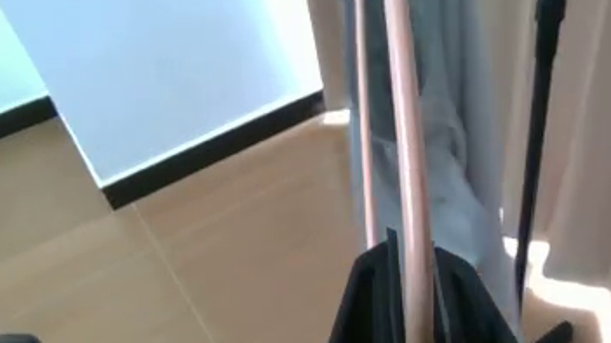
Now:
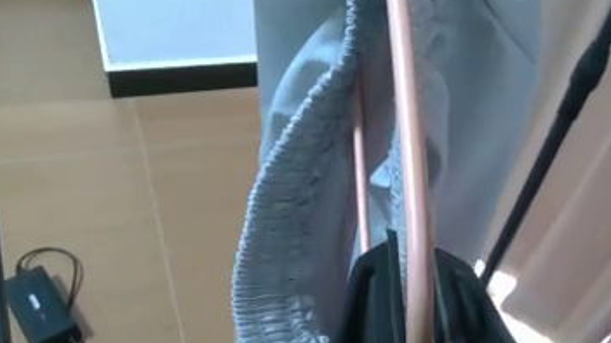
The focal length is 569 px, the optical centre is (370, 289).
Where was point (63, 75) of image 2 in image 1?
[64, 206]
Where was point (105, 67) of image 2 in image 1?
[98, 184]
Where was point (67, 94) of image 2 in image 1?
[72, 222]
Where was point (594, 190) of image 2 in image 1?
[598, 123]
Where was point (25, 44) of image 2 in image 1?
[22, 191]
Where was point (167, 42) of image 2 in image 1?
[146, 142]
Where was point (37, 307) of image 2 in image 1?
out of view
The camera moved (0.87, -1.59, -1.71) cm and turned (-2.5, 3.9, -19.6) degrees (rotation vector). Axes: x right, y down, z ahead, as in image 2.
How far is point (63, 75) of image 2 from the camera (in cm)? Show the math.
Match in image 1: (64, 206)
Lens distortion: small
Corrected for the turn = (64, 206) rotated by (2.5, -3.9, 19.6) degrees = (62, 67)
Shift in y = 67 − 75 = -8 px, too small to triangulate
Estimated depth ≈ 176.1 cm
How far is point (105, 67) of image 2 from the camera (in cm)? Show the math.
Match in image 1: (98, 184)
Lens distortion: small
Corrected for the turn = (98, 184) rotated by (2.5, -3.9, 19.6) degrees = (104, 58)
Shift in y = 58 − 67 = -9 px, too small to triangulate
Estimated depth ≈ 175.5 cm
